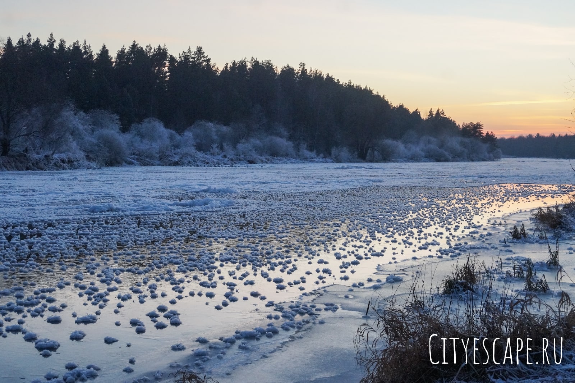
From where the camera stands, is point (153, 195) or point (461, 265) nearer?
point (461, 265)

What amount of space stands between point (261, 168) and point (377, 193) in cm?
2387

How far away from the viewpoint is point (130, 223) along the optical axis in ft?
42.1

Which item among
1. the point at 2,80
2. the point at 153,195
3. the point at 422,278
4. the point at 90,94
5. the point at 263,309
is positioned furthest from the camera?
the point at 90,94

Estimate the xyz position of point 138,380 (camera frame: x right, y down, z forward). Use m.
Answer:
(-1.35, 1.71, 4.39)

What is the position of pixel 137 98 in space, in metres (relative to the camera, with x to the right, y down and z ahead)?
(-19.64, -12.21, 63.84)

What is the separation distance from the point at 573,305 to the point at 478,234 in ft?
24.7

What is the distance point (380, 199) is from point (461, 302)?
1367 cm

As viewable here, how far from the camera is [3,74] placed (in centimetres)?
3559

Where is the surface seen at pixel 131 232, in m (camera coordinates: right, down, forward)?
(-3.67, 0.97, 11.42)

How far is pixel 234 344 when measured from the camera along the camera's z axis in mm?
5293

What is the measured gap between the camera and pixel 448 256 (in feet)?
31.0

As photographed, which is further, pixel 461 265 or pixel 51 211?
pixel 51 211

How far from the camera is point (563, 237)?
11227mm

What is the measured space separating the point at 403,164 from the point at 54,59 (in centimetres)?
4791

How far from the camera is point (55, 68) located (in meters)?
63.6

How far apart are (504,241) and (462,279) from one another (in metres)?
4.30

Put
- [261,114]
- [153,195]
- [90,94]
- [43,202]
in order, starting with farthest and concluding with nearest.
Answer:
1. [261,114]
2. [90,94]
3. [153,195]
4. [43,202]

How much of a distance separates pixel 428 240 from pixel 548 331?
7.19m

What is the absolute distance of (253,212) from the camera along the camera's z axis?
15.3m

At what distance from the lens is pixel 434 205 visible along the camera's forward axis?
1809 cm

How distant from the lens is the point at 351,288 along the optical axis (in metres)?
7.39

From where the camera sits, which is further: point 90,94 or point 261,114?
point 261,114
